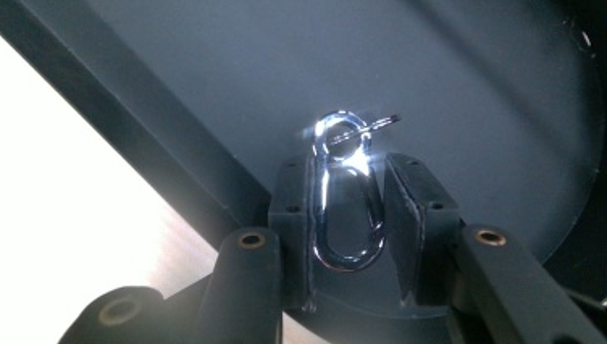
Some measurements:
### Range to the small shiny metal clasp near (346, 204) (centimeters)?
12.2 cm.

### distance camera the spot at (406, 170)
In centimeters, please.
9.1 cm.

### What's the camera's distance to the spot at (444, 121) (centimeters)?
13.5 cm.

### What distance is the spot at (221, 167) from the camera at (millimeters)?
136 mm.

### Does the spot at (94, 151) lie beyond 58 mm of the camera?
Yes.

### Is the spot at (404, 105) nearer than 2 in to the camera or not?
No.

